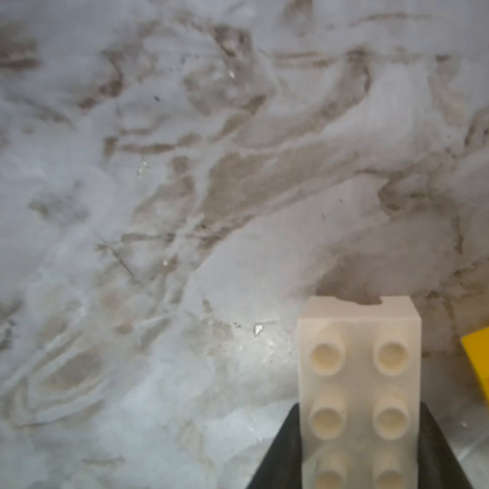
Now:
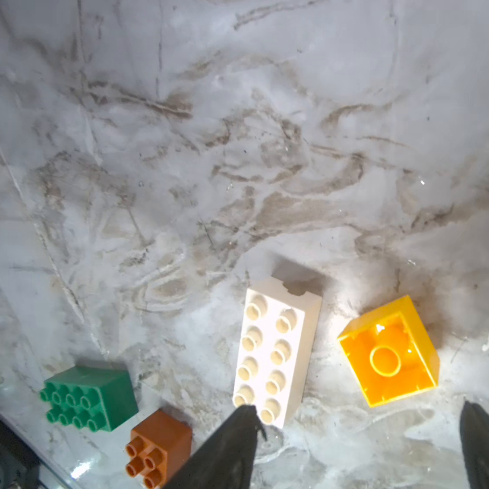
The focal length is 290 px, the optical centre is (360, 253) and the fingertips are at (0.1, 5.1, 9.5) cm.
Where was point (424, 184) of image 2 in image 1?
[473, 70]
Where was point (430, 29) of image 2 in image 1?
out of view
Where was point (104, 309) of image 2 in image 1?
out of view
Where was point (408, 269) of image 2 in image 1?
[471, 212]
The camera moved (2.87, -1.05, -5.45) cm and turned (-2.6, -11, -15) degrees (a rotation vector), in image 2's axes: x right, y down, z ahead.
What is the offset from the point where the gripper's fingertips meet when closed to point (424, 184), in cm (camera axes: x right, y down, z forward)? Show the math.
In image 1: (473, 70)
Lens distortion: small
With the camera's turn undone = (473, 70) rotated by (2.6, 11, 15) degrees = (602, 77)
Shift in x = 602 - 424 = 178 px
Pixels from centre = 602 - 360 = 242 px
Depth = (focal length * move right - pixels from centre * move ahead) / shift = (290 * 2.87 - 242 * (-5.45)) / 178 = (832.3 - (-1318.9)) / 178 = 2151.2 / 178 = 12.1 cm
Right of the camera ≈ 2.7 cm
Down from the camera ≈ -2.7 cm
Offset = (right, down, depth) - fingertips = (2.7, -2.7, 12.1) - (0.1, 5.1, 9.5) = (2.6, -7.8, 2.6) cm
Between the fingers? no
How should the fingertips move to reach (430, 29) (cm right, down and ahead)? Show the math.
In image 1: out of view, so can't triangulate
Depth ≈ 11.2 cm
Right of the camera ≈ 2.7 cm
Down from the camera ≈ -8.1 cm
Offset = (right, down, depth) - fingertips = (2.7, -8.1, 11.2) - (0.1, 5.1, 9.5) = (2.6, -13.2, 1.7) cm
Between the fingers? no
